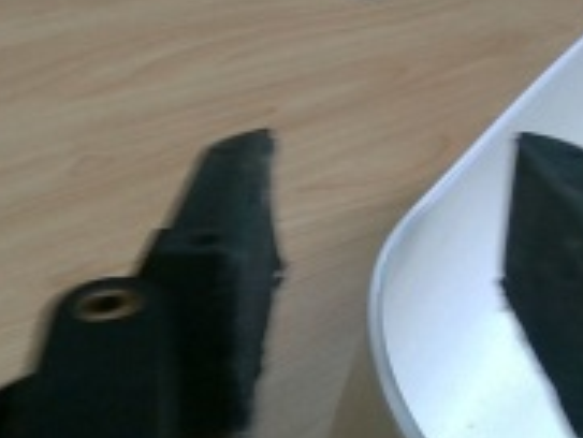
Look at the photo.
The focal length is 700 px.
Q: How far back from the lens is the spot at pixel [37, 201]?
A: 12.0 in.
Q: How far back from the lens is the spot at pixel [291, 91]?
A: 15.2 in.
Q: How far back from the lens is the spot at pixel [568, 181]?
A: 3.4 in.
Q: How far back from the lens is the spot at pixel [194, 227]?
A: 3.3 in.
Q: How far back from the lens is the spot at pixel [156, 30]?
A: 16.2 in.
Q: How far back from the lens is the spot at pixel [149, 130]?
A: 13.6 in.
